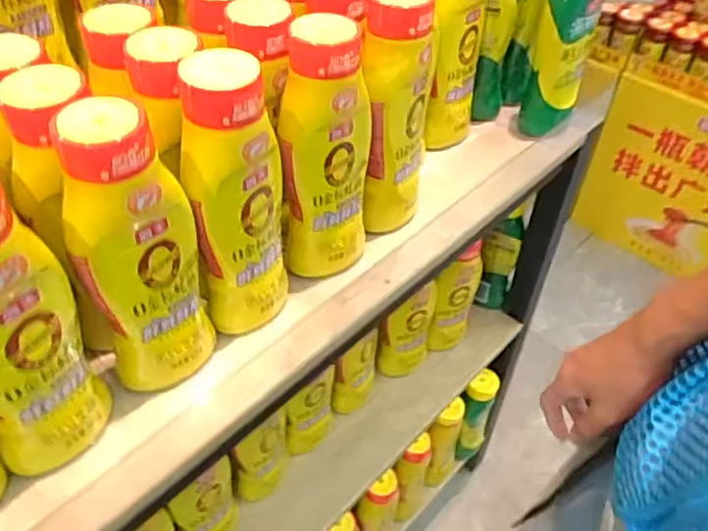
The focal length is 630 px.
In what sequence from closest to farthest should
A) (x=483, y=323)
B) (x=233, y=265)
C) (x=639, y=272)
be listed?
(x=233, y=265), (x=483, y=323), (x=639, y=272)

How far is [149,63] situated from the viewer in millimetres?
404

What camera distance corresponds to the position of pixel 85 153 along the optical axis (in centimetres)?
33.9

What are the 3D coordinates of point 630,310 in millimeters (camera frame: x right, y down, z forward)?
(736, 119, 1670)

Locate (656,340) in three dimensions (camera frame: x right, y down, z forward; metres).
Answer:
(0.212, 0.053, 0.439)

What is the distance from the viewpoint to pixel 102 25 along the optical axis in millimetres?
439

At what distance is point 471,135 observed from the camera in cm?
74.5

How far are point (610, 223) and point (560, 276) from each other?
0.22m

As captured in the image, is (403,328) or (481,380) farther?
(481,380)

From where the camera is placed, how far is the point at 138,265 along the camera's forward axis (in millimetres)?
400

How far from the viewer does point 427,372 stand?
0.93m

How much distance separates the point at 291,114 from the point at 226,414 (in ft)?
0.74

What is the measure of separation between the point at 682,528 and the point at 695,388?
8.3 cm

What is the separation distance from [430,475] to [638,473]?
0.80 m

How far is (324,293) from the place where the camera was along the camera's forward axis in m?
0.56

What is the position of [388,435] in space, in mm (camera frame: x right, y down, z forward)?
(49, 239, 880)

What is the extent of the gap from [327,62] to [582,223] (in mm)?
1632

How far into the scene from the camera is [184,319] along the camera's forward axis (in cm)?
45.7

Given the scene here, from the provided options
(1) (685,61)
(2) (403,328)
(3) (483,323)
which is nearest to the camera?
(2) (403,328)

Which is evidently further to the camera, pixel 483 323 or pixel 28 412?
pixel 483 323

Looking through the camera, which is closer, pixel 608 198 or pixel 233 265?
pixel 233 265

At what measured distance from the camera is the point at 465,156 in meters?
0.72

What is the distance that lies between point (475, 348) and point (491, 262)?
5.35 inches
